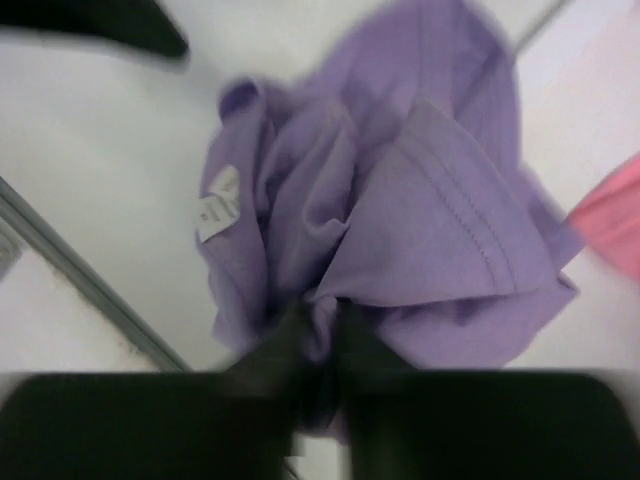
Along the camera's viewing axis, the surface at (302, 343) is 98mm out.
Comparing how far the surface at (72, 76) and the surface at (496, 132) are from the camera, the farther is the surface at (72, 76).
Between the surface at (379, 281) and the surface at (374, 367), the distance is 66mm.
